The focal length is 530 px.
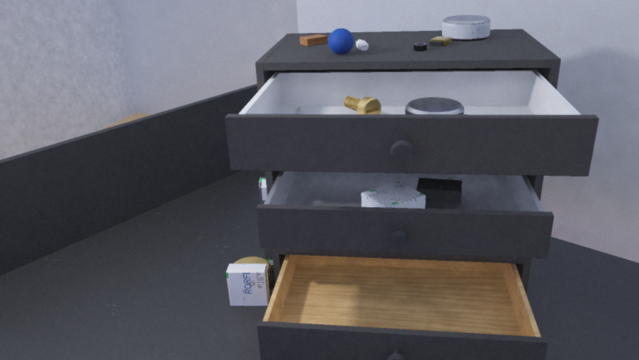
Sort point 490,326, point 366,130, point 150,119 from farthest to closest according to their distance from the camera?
point 150,119
point 490,326
point 366,130

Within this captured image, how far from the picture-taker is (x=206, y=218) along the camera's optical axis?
52.71 inches

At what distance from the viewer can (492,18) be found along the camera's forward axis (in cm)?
126.6

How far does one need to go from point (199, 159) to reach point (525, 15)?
90.2 cm

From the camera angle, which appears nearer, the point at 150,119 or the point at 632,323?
the point at 632,323

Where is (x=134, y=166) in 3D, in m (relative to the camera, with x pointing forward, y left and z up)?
(1.327, 0.461, 0.033)

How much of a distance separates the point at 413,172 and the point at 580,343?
0.486 m

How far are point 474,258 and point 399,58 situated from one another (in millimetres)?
378

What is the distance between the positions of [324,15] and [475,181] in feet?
2.617

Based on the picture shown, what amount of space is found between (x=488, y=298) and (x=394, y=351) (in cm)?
26.4

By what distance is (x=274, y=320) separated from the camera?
90.8 cm

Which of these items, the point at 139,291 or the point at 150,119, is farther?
the point at 150,119

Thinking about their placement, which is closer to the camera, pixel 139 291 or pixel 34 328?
pixel 34 328

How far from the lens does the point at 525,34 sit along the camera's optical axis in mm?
990

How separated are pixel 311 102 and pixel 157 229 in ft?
1.938

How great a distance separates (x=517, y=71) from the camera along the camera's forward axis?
2.811 ft

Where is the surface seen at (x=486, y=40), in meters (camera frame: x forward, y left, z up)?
(0.957, -0.300, 0.250)

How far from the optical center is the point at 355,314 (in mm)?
954

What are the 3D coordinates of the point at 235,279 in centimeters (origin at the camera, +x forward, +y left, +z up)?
(99.0, 15.5, -18.5)

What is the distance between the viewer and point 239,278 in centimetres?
98.8

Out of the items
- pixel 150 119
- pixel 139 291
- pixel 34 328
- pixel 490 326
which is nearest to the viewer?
pixel 490 326

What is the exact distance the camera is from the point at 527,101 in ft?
2.867

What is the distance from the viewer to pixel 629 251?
1.243m
